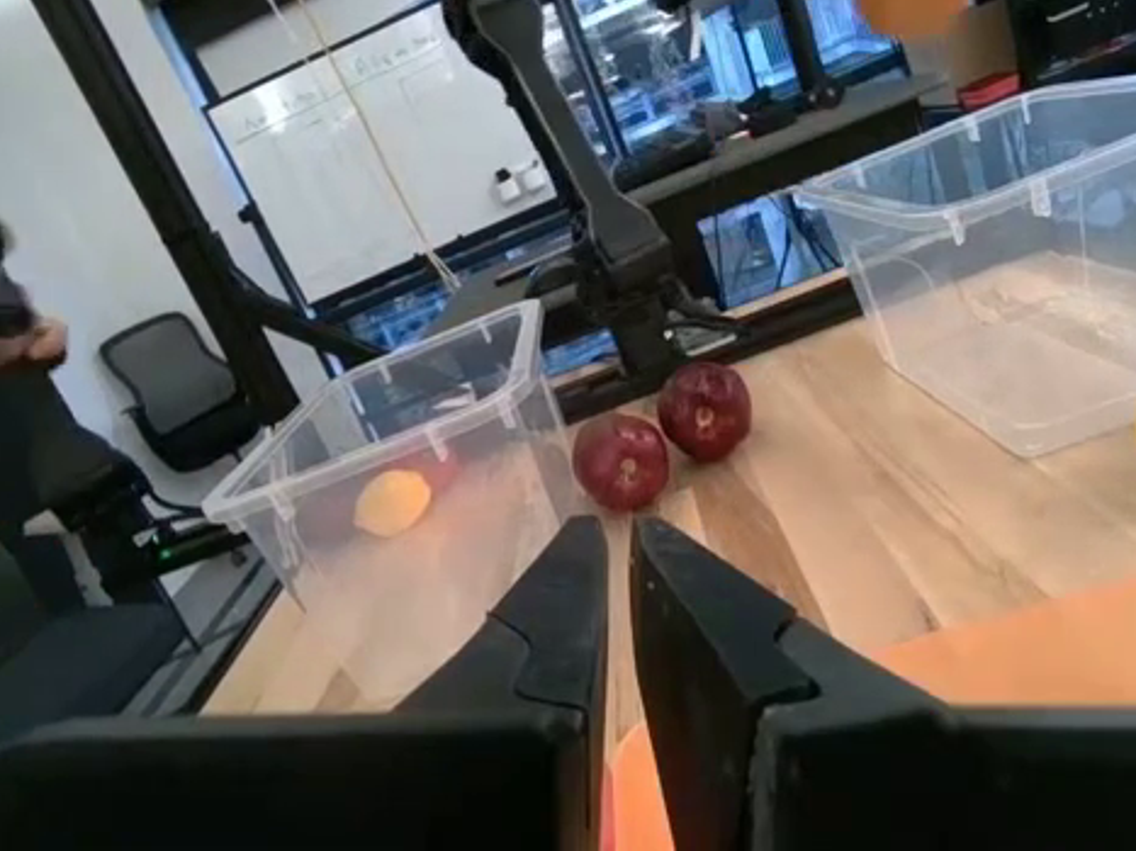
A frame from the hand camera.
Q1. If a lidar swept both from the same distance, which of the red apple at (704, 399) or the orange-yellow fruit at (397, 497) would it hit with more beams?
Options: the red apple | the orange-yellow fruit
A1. the red apple

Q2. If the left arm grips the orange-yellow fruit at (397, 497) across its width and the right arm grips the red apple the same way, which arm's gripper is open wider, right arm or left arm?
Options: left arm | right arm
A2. right arm

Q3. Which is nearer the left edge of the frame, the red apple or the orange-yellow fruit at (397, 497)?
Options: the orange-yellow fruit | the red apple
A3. the orange-yellow fruit

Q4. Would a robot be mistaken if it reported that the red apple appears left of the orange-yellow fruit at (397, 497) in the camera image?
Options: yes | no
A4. yes

